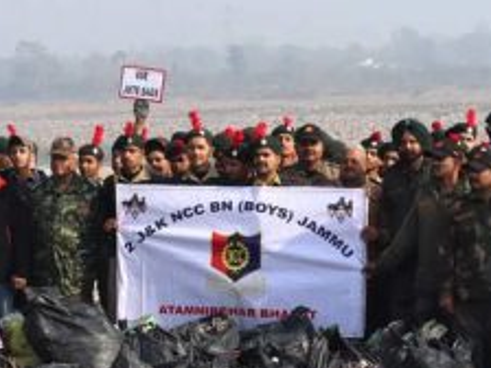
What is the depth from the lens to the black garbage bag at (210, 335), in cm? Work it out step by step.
Edges: (172, 332), (240, 336)
Actual size across the view ≈ 38.6 cm
Size in the image = √((240 - 172)² + (336 - 332)²) = 68 px
Focal length ≈ 1830 px
Distance = focal length · actual size / size in the image = 1830 · 38.6 / 68 = 1038.8 cm
